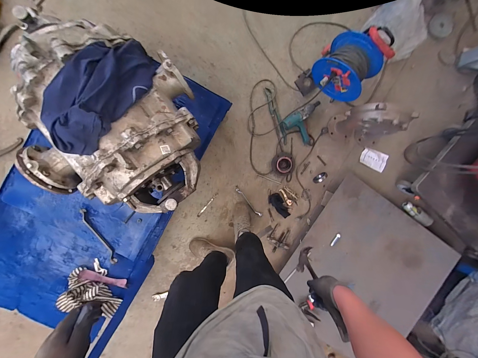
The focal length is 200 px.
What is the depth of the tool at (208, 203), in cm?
132.0
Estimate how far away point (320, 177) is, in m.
1.306
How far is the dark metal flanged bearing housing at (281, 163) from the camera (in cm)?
131.5
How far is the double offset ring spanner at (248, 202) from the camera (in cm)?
133.5
